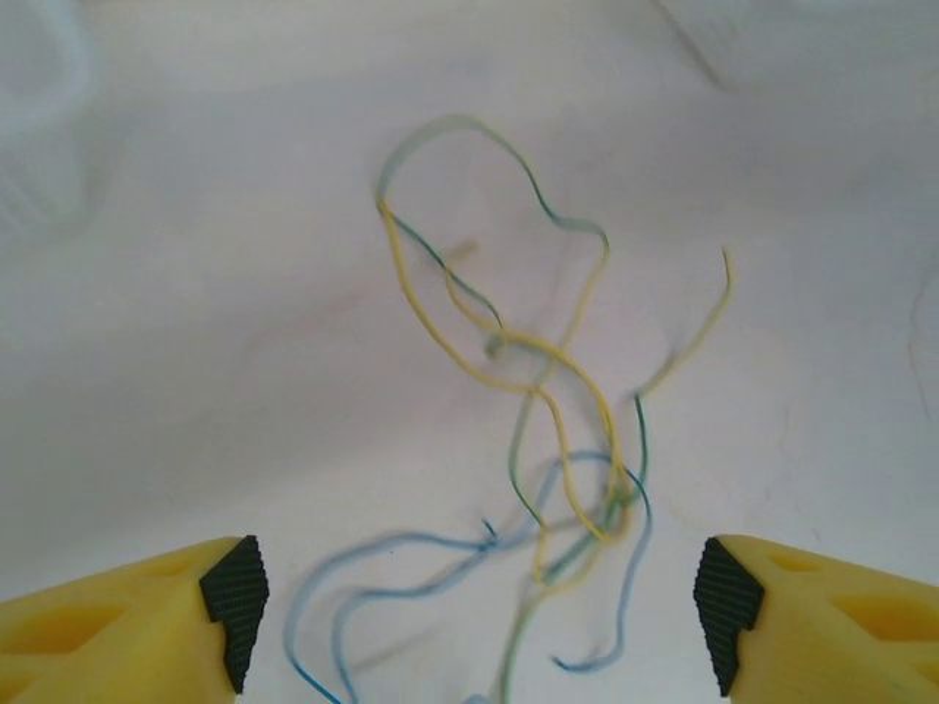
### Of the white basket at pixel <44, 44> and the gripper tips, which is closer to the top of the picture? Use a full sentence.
The white basket at pixel <44, 44> is closer to the top edge than the gripper tips.

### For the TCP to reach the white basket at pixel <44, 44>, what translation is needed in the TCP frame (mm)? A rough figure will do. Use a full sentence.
The end effector reaches the white basket at pixel <44, 44> with its fingertips after moving 196 mm left, 85 mm up and 223 mm forward.

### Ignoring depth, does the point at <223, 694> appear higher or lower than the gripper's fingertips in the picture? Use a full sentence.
In the picture, the point at <223, 694> appears lower than the gripper's fingertips.

